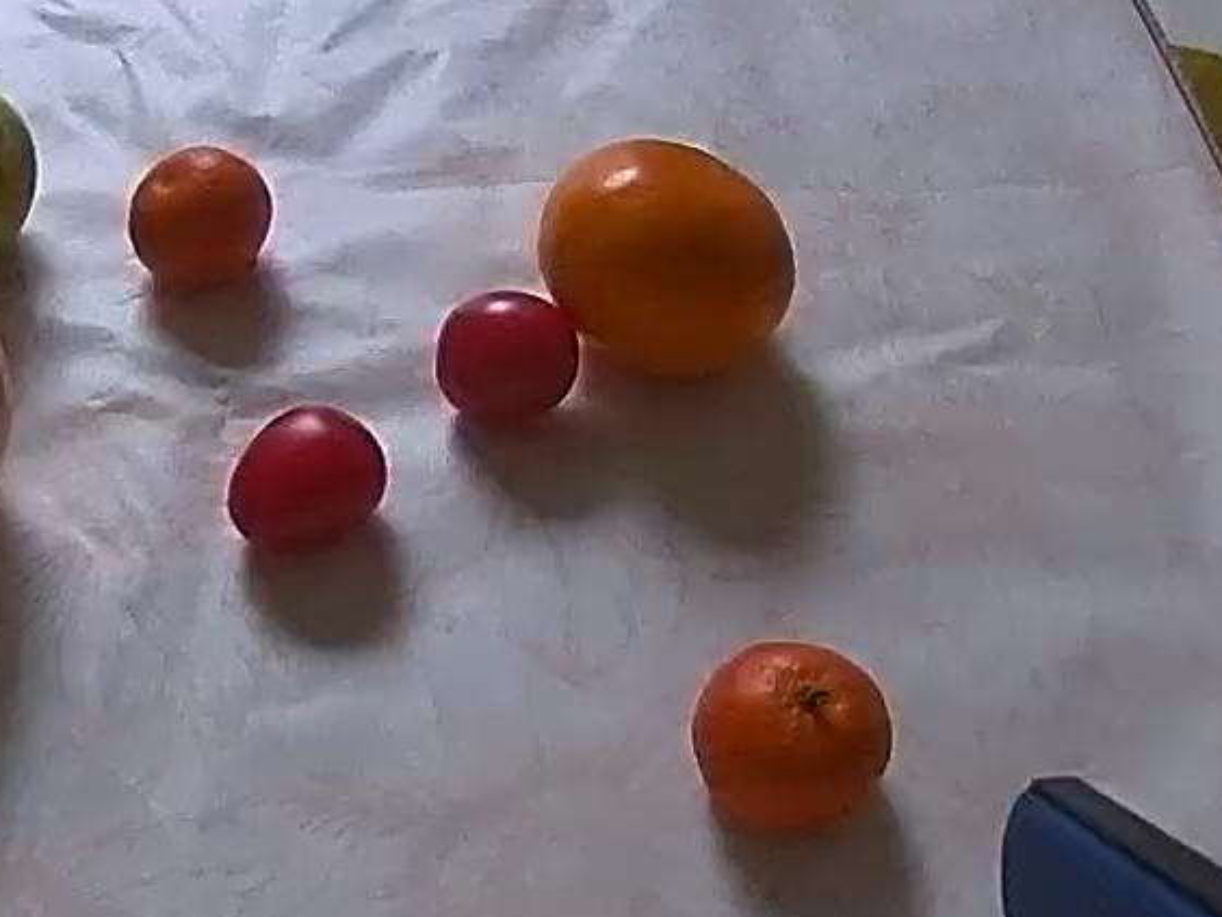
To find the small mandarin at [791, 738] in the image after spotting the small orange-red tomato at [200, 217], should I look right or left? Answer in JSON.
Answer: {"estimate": "right"}
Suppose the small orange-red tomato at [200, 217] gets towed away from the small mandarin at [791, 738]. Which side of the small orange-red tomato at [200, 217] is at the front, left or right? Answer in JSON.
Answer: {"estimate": "left"}
